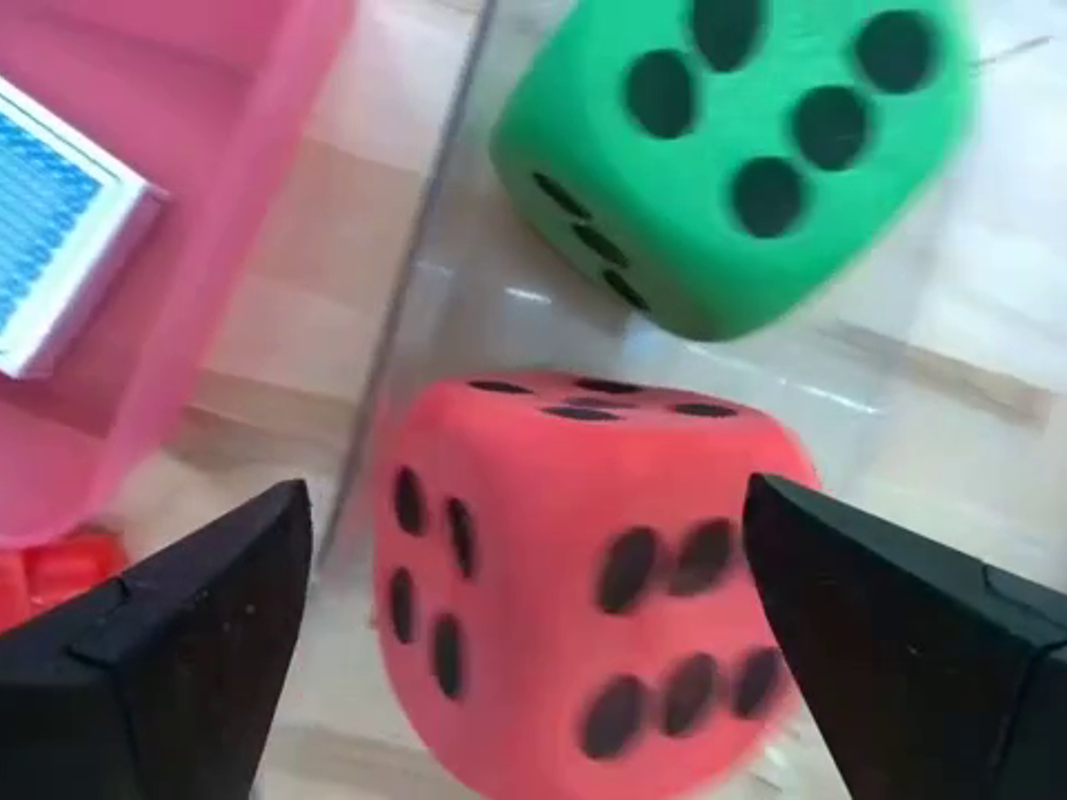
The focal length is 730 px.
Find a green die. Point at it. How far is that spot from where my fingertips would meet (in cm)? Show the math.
Where the fingertips would meet: at (547, 516), depth ≈ 10.9 cm
Green die: at (734, 145), depth ≈ 14.7 cm
Forward = object depth − fingertip depth = 14.7 − 10.9 = 3.8 cm
Right of the fingertips ≈ 4.2 cm
Down from the fingertips ≈ -6.9 cm
Distance = √(forward² + right² + down²) = √(3.8² + 4.2² + (-6.9)²) = 8.9 cm
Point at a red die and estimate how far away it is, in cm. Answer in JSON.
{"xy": [581, 565], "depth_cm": 13.4}
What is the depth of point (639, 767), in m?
0.148
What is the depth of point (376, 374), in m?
0.225
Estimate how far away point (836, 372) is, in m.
0.236
